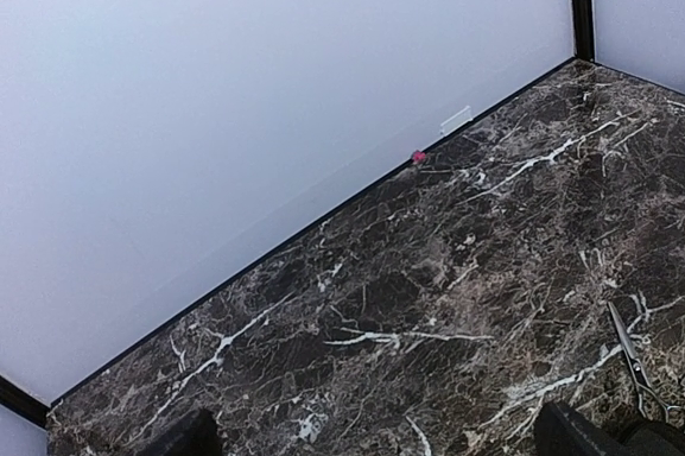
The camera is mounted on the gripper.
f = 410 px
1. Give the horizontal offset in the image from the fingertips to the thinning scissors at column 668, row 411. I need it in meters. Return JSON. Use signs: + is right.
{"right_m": 0.242}
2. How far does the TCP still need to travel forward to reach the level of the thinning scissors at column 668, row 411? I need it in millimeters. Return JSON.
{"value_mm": 98}
